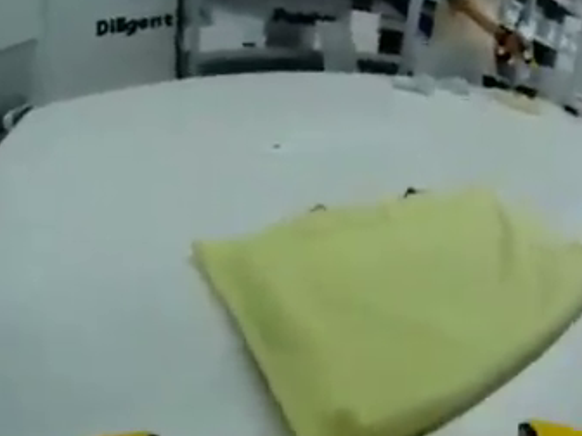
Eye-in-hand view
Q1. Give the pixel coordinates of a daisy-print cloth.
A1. Not visible.

Q2. What depth would a depth sensor at the camera report for the spot at pixel [208, 232] in cm?
A2. Roughly 32.0 centimetres.

Q3. The spot at pixel [101, 115] is how far from the camera in cm?
A3. Roughly 66.4 centimetres.

Q4. Where in the image can you see the yellow garment?
A4. [402, 320]

Q5. Estimate the distance from the camera to the white table at [64, 265]. (in cm)
A5. Roughly 27.3 centimetres.

